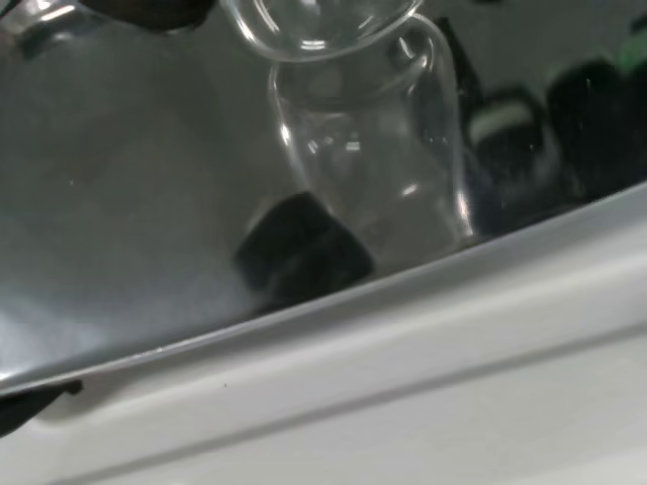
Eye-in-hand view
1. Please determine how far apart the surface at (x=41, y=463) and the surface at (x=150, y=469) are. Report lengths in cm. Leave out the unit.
2.5
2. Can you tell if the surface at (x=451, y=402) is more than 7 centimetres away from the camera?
Yes.
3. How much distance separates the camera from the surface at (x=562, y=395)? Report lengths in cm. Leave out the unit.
10.3
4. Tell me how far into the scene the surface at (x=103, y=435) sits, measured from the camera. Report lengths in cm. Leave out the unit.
12.3
